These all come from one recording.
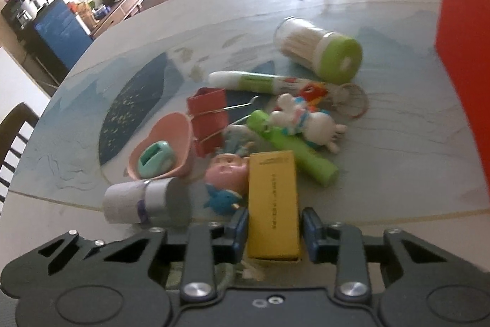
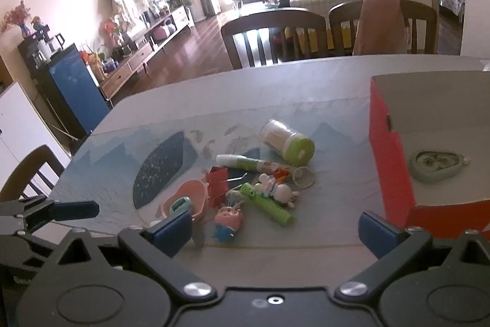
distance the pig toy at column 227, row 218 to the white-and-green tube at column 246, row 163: 10.0 centimetres
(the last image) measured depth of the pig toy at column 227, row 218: 30.2 centimetres
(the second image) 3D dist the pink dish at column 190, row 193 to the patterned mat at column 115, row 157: 26.6 centimetres
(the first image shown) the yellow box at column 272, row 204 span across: 2.5 centimetres
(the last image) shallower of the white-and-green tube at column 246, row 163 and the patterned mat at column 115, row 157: the white-and-green tube
